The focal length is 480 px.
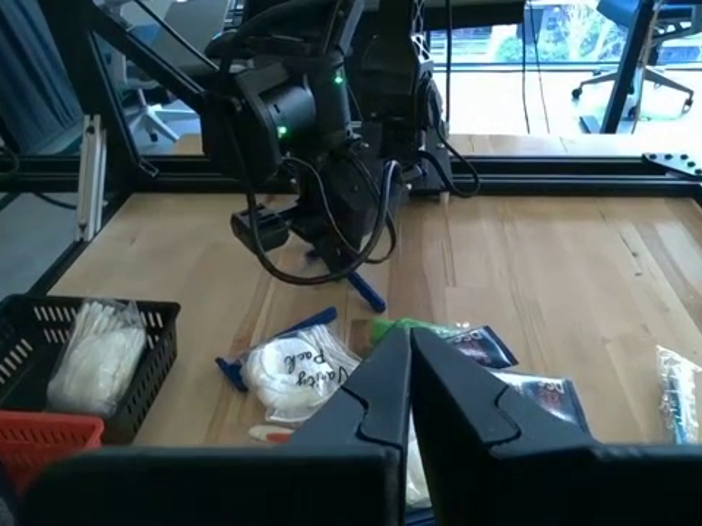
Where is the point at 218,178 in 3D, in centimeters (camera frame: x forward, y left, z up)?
(61.8, 17.0, 10.8)

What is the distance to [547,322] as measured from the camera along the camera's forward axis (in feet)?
1.378

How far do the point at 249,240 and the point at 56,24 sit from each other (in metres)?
0.339

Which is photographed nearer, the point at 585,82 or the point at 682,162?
the point at 682,162

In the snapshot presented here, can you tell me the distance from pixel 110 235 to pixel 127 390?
28.6 centimetres

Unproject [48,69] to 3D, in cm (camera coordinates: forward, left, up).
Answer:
(251.8, 157.5, 101.1)

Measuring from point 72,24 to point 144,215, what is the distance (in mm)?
214

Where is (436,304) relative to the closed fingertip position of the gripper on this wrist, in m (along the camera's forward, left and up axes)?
(0.337, -0.066, -0.021)

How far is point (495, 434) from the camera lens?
0.196 feet

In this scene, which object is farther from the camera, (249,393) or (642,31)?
(642,31)

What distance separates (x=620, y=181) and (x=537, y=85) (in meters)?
2.978

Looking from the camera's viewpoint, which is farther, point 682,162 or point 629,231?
point 682,162

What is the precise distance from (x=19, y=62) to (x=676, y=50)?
144.27 inches

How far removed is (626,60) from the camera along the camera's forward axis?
2173 mm

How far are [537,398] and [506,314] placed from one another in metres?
0.128

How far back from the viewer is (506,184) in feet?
1.912

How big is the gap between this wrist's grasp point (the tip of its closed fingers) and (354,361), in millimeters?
271

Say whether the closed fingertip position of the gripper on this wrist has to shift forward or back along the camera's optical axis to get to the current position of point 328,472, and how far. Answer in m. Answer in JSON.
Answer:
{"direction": "back", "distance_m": 0.075}

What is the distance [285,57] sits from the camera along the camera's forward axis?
0.330 metres

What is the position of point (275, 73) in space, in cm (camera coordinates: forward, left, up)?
(32.4, 5.1, 12.9)

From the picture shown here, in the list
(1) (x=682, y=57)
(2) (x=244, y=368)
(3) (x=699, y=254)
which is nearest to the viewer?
(2) (x=244, y=368)

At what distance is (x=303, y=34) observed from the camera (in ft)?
1.089

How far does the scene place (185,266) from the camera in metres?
0.508

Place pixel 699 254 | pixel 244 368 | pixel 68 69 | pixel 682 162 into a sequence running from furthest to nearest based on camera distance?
1. pixel 682 162
2. pixel 68 69
3. pixel 699 254
4. pixel 244 368

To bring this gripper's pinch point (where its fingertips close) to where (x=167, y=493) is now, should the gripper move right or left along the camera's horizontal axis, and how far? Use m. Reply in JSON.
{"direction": "left", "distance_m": 0.028}

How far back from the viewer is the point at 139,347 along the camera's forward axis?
0.354 metres

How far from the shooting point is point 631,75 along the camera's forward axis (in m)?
2.200
